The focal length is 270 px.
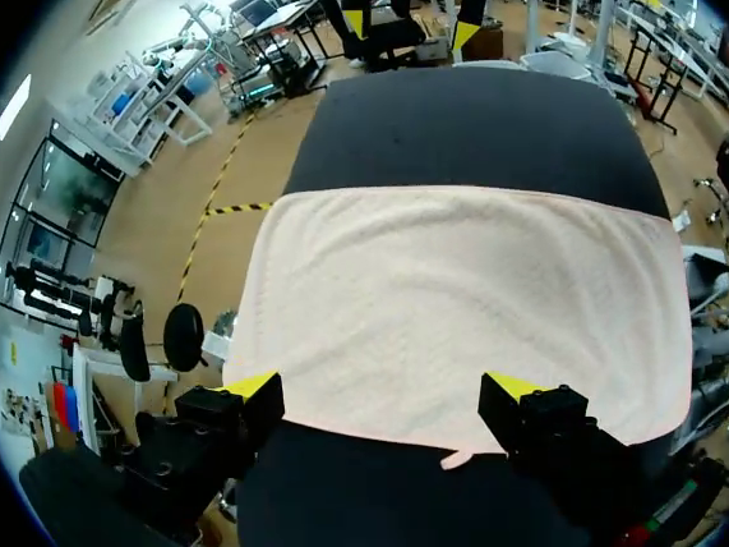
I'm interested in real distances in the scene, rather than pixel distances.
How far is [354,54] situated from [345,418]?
74.28 inches

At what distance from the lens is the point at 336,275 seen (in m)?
0.353

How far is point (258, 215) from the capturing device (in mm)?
1474

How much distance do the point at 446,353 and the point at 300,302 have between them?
0.198 m

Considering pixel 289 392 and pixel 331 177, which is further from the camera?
pixel 331 177

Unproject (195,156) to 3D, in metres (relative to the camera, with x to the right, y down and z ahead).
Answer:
(-1.594, -1.088, 2.008)

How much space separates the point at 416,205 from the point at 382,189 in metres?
0.059

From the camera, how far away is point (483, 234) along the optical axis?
0.309 meters

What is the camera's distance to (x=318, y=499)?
0.266 m

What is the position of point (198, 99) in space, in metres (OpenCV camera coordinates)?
(-2.381, -2.444, 2.689)

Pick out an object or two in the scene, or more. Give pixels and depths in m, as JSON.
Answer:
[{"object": "towel", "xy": [469, 295], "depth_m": 0.293}]

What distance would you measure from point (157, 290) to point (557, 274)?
228.1 cm

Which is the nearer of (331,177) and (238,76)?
(331,177)

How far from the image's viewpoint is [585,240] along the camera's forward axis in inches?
10.27

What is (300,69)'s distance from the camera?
1800mm

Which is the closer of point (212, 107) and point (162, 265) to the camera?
point (162, 265)

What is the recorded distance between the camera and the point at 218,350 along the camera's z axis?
13.79 inches

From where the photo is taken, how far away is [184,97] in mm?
2672
